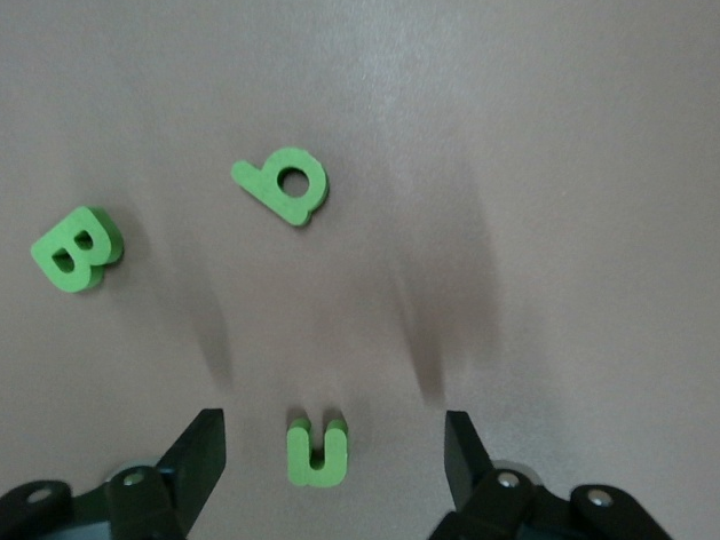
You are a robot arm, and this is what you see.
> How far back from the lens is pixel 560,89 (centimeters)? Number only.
15.3
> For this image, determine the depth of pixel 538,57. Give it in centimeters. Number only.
15.3
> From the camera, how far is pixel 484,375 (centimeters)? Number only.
16.8
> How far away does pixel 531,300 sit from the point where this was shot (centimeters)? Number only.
16.3
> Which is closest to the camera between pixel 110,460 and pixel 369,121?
pixel 369,121
